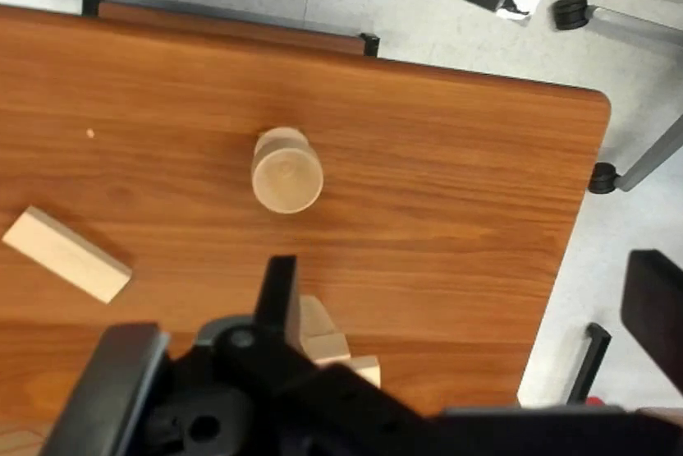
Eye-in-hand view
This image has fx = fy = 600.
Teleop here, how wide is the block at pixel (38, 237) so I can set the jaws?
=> Maybe 3.4 cm.
